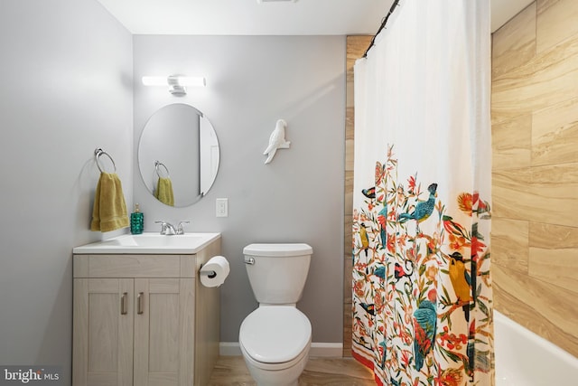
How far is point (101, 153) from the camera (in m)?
1.893
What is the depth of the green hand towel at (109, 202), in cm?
182.1
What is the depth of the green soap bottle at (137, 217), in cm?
223.6
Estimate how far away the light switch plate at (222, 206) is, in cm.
231.8
